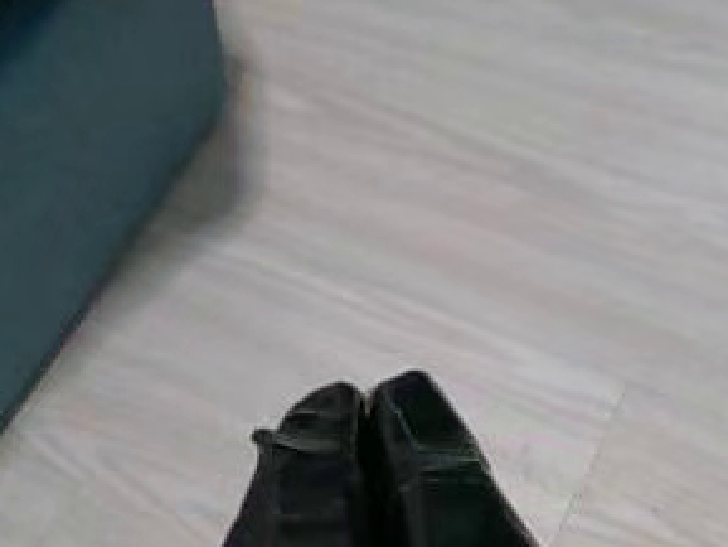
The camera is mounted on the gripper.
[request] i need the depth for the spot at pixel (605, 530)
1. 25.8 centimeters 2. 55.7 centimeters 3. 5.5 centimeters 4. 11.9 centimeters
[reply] 2
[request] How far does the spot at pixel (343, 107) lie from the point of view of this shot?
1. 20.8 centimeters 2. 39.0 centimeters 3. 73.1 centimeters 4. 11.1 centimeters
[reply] 3
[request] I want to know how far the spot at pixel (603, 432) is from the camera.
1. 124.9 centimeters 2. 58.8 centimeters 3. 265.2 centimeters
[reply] 2
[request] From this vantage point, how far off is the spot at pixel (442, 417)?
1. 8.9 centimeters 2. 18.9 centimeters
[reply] 1
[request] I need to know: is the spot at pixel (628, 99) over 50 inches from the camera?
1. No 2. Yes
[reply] 1
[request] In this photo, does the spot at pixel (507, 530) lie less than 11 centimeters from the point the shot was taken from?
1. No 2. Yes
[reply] 2
